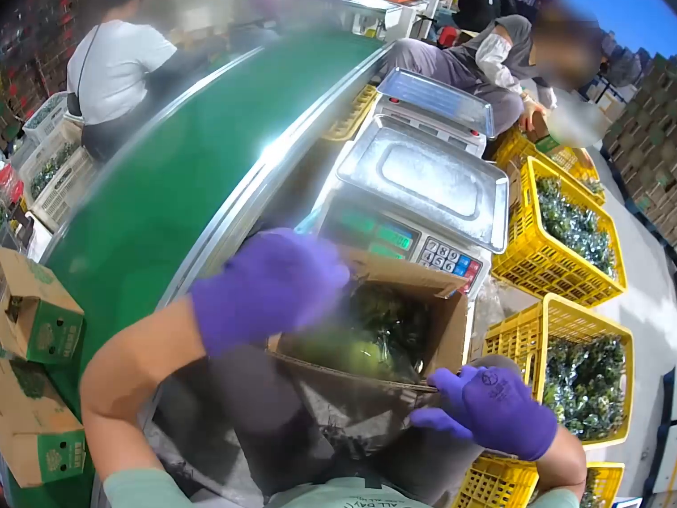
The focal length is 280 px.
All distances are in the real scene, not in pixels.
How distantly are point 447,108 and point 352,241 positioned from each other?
0.50 m

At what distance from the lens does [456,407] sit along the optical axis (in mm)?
207

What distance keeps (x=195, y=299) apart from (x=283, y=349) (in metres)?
0.15

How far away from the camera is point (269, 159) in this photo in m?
0.54

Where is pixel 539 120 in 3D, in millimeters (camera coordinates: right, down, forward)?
(857, -590, 849)

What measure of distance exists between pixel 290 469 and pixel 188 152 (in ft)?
2.80

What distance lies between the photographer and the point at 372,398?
0.68 metres

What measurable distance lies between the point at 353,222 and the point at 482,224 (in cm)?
23.7

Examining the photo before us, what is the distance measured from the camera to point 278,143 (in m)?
0.57

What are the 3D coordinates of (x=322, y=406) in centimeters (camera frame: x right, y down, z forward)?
(-4.8, 41.9, 67.8)

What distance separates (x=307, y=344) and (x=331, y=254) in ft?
0.42

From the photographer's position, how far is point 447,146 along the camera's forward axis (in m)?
0.54

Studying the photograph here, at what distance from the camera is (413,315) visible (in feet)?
1.22

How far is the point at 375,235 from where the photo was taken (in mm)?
470

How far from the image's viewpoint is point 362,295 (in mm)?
358

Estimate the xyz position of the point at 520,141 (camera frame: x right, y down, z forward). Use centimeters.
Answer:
(75.2, -48.0, 90.0)

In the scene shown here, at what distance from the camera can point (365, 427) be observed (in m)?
0.66

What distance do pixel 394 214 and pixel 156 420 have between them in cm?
84.0
